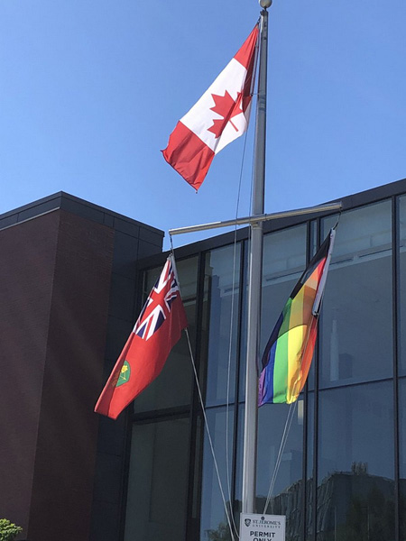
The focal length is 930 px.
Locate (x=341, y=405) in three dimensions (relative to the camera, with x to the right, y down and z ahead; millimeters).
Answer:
(2357, 2296, 15875)

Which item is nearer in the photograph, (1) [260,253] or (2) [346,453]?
(1) [260,253]

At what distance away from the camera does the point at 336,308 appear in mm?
16516

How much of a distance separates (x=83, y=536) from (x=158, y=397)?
3195 millimetres

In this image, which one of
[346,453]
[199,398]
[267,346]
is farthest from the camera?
[199,398]

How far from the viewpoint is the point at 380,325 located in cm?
1582

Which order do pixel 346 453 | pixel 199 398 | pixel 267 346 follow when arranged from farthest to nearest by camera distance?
pixel 199 398, pixel 346 453, pixel 267 346

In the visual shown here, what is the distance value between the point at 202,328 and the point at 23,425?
4077 mm

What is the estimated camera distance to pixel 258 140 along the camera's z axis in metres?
11.4

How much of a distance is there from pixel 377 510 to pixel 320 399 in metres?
2.22

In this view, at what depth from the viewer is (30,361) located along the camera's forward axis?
1903 centimetres

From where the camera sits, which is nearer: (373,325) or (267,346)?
(267,346)

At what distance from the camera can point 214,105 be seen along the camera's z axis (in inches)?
459

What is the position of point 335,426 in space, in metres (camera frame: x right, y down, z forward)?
(2.25, 2.65, 15.86)

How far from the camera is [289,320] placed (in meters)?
10.6

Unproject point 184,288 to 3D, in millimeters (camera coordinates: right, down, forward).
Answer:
(-398, 379, 20094)

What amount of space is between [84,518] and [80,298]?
4.51 meters

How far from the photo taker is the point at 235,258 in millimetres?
18969

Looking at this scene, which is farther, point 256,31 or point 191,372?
point 191,372

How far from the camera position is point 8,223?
822 inches

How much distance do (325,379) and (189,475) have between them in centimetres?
373

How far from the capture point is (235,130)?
37.6 ft

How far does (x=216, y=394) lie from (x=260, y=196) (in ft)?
26.0
